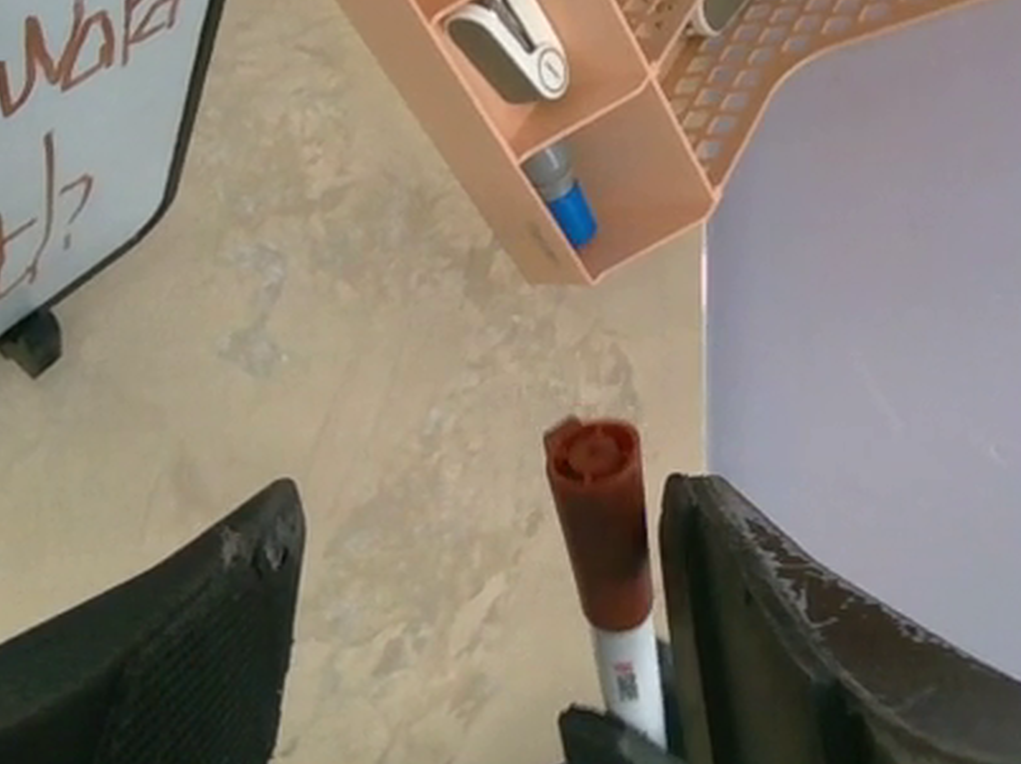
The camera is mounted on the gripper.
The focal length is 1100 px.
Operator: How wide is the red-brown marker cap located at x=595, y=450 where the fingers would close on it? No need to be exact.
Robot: 1 cm
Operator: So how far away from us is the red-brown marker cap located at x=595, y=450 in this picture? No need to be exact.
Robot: 14 cm
